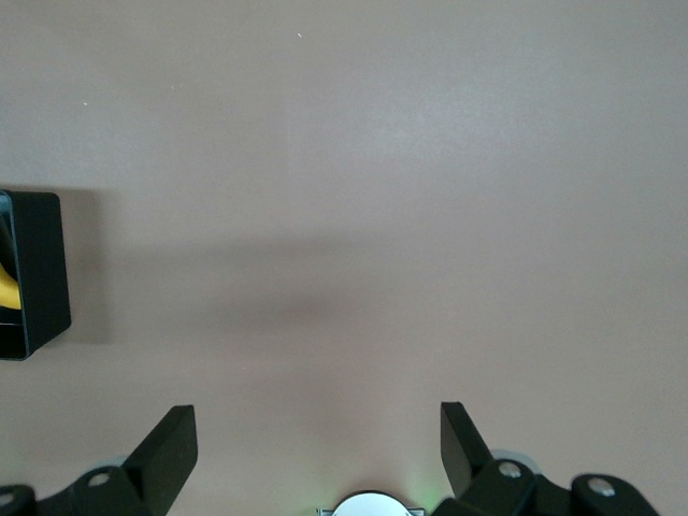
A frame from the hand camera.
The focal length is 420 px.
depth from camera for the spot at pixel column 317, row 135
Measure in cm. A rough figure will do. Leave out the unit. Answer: 60
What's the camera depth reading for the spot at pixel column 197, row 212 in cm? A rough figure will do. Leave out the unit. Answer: 64
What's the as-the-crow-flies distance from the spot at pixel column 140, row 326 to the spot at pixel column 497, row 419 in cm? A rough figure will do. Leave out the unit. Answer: 61
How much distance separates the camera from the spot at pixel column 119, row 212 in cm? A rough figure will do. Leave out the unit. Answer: 65
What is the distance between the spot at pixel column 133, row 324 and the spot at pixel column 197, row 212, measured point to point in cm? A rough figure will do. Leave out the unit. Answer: 22
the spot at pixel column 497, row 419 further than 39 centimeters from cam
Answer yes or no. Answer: Yes.
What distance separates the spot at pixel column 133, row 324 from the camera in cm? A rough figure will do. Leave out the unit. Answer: 69
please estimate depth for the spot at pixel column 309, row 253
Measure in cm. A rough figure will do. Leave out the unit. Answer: 64
